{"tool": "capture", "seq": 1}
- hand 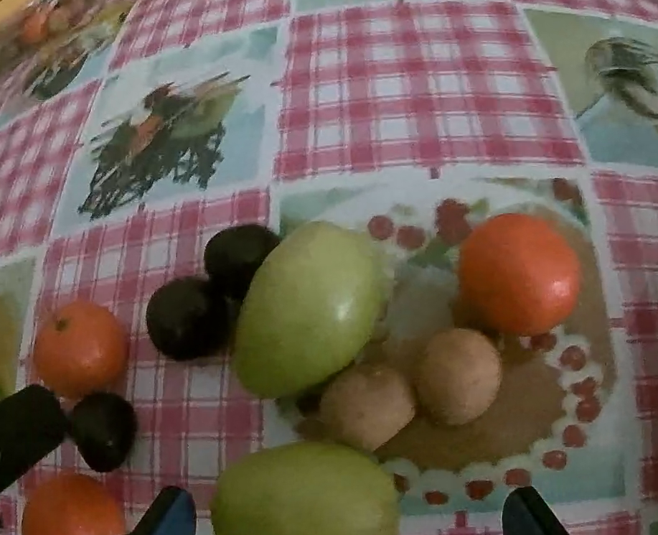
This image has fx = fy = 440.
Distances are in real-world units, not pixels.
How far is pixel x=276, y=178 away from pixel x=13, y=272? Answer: 15.0 centimetres
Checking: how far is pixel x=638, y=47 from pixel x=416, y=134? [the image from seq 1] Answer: 15.1 centimetres
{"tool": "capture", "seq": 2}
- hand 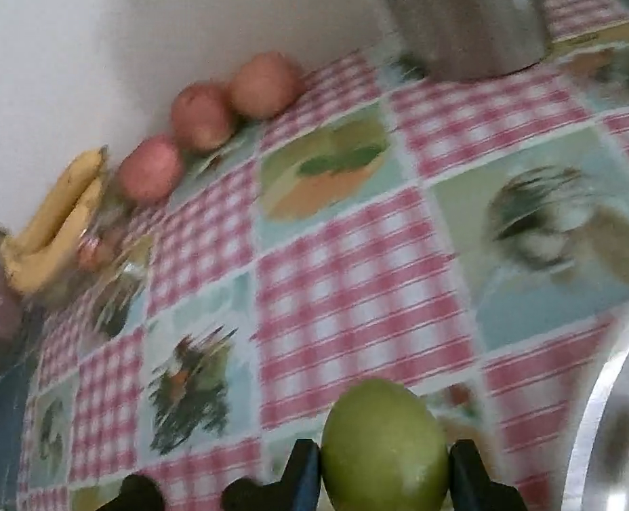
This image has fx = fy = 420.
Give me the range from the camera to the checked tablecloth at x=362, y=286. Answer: 22.8 centimetres
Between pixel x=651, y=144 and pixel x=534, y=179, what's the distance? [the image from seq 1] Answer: 6.6 centimetres
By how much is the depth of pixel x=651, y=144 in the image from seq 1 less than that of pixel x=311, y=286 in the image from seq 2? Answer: 10.0 centimetres
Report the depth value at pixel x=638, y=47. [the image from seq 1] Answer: 17.6 centimetres
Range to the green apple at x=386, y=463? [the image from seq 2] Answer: 9.5 centimetres
